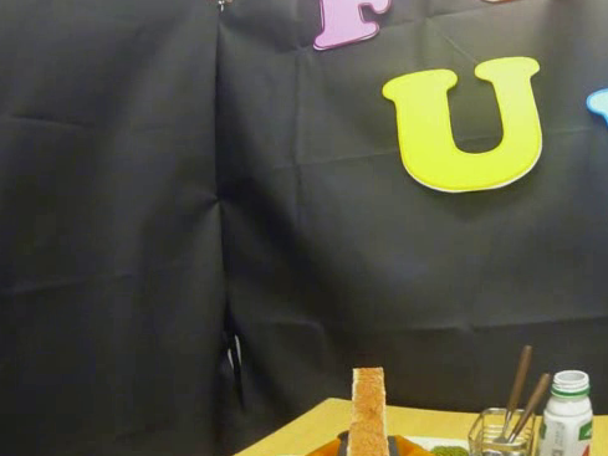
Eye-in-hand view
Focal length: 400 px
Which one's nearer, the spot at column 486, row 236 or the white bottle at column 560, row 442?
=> the white bottle at column 560, row 442
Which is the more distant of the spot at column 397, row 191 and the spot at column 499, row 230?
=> the spot at column 397, row 191
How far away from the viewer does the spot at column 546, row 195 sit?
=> 608 mm
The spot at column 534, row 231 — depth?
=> 613 mm
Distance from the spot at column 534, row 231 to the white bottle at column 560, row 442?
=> 441 mm
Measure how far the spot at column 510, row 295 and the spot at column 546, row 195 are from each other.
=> 215 mm
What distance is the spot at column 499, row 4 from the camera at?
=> 674 mm
